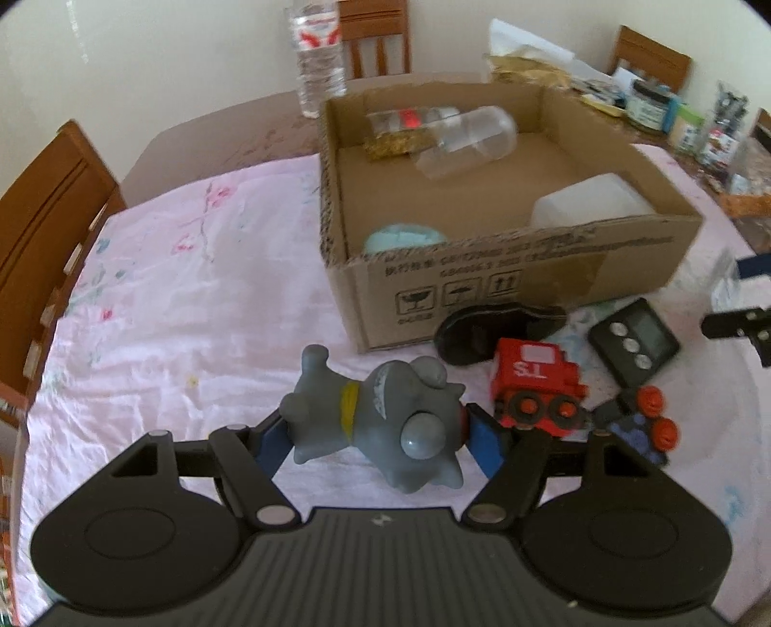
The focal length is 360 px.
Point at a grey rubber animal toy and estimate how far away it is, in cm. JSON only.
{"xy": [403, 416], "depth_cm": 12.0}
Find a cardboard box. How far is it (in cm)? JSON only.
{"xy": [394, 297], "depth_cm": 17.4}
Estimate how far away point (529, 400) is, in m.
0.160
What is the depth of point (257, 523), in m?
0.056
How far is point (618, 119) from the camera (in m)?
0.424
